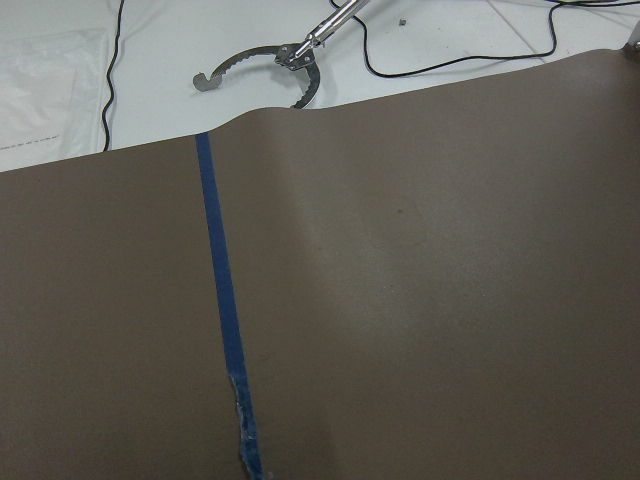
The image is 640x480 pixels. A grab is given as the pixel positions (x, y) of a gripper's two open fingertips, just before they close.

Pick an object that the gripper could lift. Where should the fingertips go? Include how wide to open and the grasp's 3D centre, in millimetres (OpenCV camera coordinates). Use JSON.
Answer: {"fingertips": [[210, 70], [229, 84]], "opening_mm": 39, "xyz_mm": [-129, -213, 599]}

